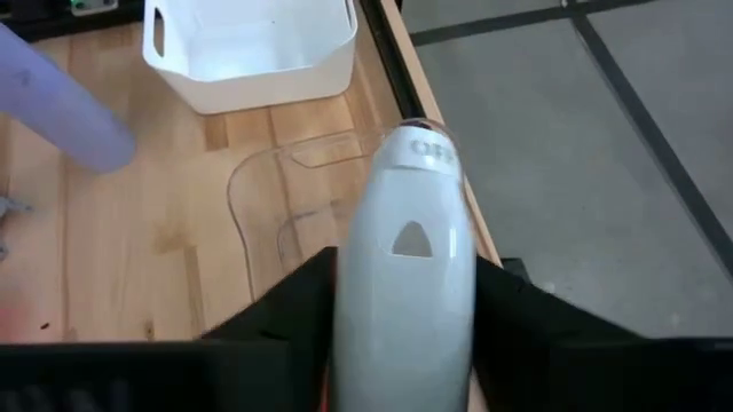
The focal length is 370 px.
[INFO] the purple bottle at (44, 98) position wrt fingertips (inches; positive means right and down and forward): (-10, -1, 8)
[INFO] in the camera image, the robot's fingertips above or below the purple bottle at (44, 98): below
